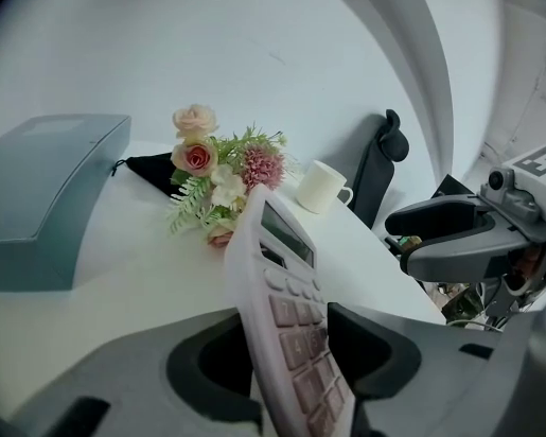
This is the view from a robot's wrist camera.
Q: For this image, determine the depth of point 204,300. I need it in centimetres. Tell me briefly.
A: The range from the camera to point 204,300 is 11.9 cm.
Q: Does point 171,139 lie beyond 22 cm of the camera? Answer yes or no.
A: yes
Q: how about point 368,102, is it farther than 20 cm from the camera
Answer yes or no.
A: yes
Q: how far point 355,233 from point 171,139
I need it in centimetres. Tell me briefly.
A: Point 355,233 and point 171,139 sit about 50.2 cm from each other.
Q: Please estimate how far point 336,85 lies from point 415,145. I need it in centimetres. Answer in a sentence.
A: In the real scene, point 336,85 and point 415,145 are separated by 79.5 cm, point to point.
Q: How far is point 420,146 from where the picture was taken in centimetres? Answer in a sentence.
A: The distance from the camera to point 420,146 comes out to 78.9 cm.
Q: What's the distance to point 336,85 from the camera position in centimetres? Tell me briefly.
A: By my estimate, point 336,85 is 41.3 cm from the camera.
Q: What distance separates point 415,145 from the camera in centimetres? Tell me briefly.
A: Measured from the camera, point 415,145 is 75.8 cm away.
